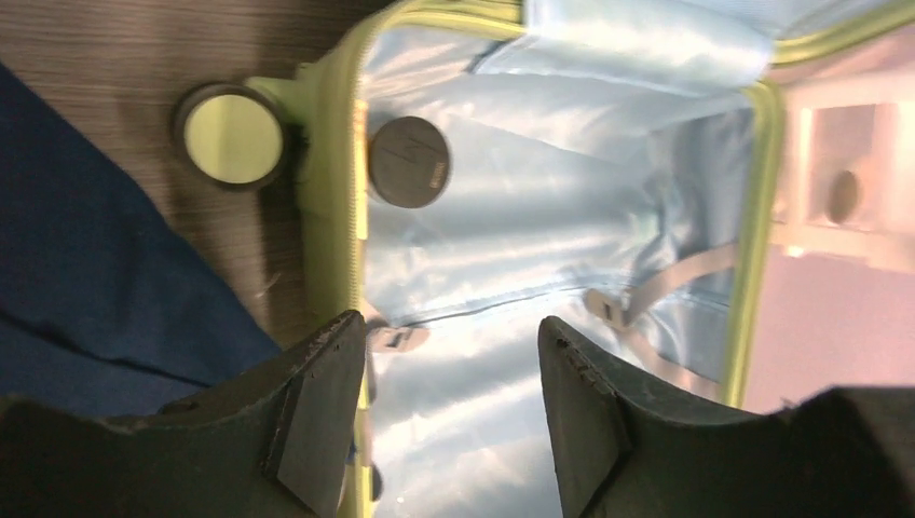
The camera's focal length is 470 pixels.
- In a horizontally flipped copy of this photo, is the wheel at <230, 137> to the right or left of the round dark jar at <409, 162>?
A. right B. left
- A.
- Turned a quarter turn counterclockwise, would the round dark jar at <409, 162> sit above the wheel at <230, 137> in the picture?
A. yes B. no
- A.
